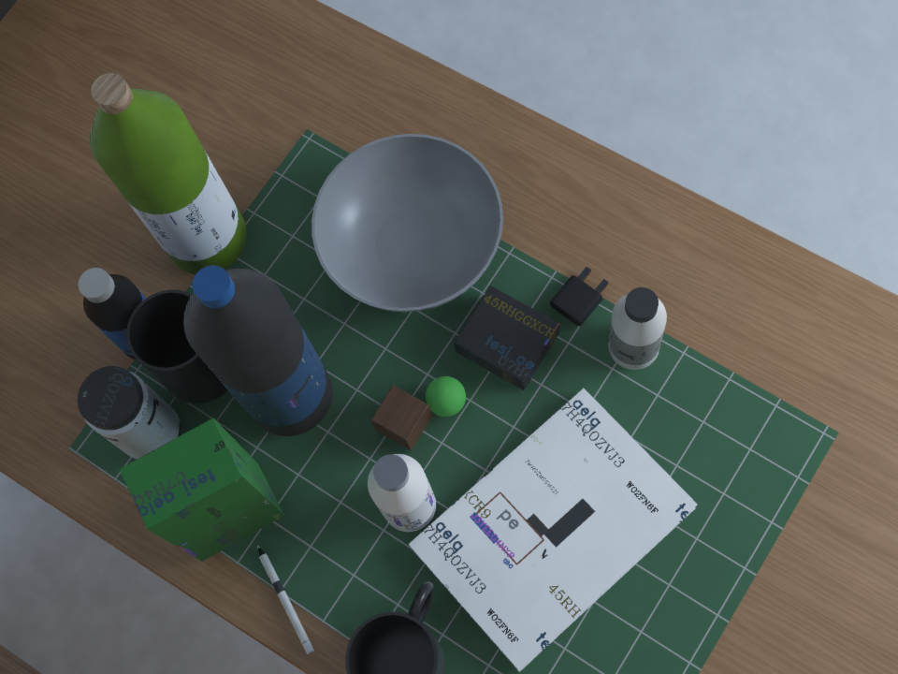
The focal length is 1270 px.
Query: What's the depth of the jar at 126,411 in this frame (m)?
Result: About 1.15 m
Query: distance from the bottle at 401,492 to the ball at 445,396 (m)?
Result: About 0.15 m
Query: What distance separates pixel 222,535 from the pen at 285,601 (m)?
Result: About 0.09 m
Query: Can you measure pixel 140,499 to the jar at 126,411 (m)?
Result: About 0.11 m
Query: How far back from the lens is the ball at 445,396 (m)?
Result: About 1.23 m
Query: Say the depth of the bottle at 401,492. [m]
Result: About 1.11 m
